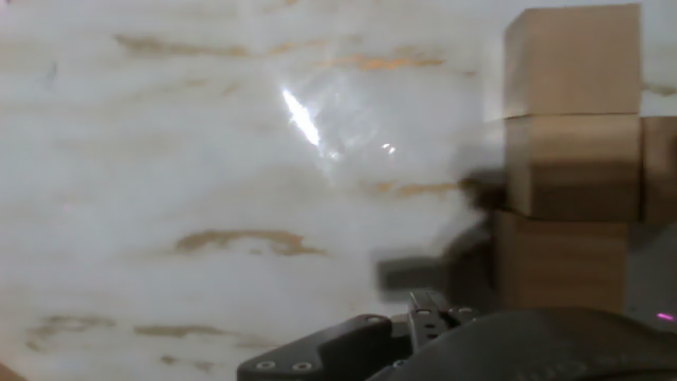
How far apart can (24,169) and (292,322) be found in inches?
8.97

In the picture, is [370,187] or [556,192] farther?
[370,187]

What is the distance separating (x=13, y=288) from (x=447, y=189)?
1.098 ft

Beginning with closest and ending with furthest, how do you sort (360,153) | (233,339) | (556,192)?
(556,192) < (360,153) < (233,339)

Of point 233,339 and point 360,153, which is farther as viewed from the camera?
point 233,339

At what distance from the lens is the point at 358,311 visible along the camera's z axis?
1.128 ft

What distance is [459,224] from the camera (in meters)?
0.332

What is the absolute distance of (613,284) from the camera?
271 mm

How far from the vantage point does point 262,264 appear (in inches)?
13.66

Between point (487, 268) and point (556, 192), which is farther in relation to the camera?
point (487, 268)

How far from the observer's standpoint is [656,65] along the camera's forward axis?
1.012 feet

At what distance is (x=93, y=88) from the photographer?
1.131 feet

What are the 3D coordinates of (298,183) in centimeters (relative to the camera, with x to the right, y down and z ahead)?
(-3.3, -0.6, 33.8)

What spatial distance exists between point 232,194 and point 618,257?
0.248m

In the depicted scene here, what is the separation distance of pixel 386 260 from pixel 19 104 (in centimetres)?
29.1

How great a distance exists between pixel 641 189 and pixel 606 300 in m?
0.065

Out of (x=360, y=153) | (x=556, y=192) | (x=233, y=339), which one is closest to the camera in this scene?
(x=556, y=192)

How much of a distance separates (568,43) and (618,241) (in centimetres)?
11.2

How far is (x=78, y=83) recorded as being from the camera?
34.5 centimetres

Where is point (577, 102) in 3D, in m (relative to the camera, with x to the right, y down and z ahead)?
(0.125, -0.049, 0.259)

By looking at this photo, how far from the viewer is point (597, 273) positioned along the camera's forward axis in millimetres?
271

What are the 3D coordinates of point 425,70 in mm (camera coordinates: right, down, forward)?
(54, -82, 322)

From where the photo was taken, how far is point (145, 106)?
34.3cm
